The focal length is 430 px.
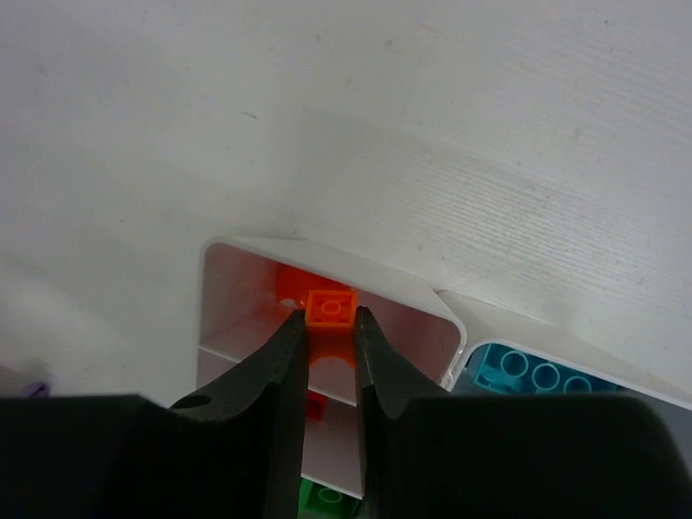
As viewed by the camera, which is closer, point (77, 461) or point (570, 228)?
point (77, 461)

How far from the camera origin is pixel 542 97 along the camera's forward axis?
0.843ft

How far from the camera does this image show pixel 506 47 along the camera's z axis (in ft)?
0.842

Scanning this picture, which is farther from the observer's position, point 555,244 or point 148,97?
point 148,97

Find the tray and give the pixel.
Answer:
(324, 255)

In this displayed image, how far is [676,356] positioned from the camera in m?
0.260

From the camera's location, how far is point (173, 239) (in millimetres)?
288

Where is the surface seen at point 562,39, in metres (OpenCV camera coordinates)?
(0.129, -0.134, 0.253)

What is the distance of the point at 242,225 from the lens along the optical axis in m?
0.282

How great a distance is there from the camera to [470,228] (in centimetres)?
26.7

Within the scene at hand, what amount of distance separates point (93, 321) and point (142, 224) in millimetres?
79

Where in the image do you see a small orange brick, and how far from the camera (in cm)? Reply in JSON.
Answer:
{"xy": [329, 307], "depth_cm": 13.8}

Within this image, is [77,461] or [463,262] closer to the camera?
[77,461]

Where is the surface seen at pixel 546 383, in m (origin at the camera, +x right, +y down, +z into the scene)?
(0.097, 0.059, 0.207)

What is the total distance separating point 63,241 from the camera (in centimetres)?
29.6

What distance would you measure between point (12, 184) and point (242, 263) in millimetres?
227

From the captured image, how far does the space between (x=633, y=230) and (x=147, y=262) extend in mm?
313

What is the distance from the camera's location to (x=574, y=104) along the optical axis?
10.04 inches

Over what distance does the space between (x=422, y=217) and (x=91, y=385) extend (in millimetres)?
260
